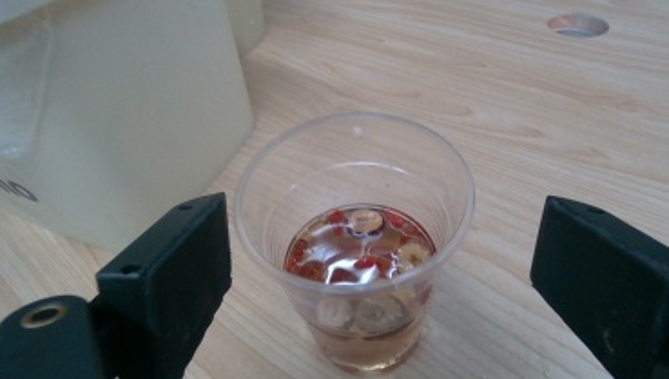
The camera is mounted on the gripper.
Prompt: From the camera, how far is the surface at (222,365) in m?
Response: roughly 0.178 meters

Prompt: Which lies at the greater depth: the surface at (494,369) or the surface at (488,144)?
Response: the surface at (488,144)

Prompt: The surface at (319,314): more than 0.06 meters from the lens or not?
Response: yes

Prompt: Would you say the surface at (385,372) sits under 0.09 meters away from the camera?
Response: no

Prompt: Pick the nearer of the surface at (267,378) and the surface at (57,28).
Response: the surface at (57,28)

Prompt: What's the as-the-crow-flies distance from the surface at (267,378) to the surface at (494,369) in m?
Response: roughly 0.098 meters

